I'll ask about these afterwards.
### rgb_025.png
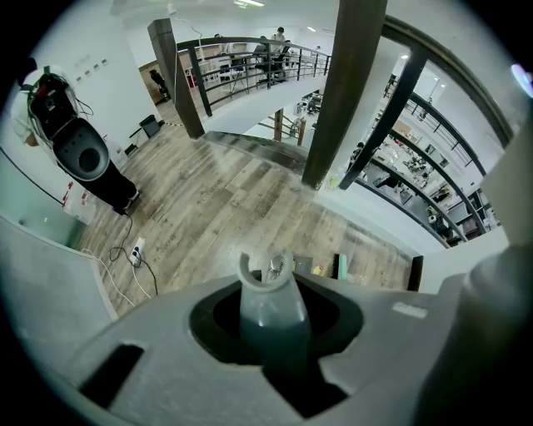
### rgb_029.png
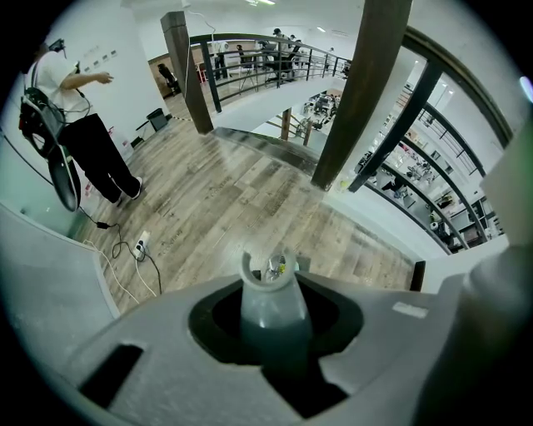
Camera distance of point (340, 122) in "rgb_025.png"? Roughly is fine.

18 inches

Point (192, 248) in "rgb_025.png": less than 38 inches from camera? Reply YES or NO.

YES

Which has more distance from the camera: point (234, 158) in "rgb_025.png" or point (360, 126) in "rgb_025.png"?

Point (234, 158) in "rgb_025.png"

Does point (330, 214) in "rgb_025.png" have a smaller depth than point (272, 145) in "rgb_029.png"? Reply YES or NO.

YES

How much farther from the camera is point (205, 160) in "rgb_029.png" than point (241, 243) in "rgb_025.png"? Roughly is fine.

13 inches

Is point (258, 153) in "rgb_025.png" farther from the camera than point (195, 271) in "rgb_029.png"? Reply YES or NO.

YES

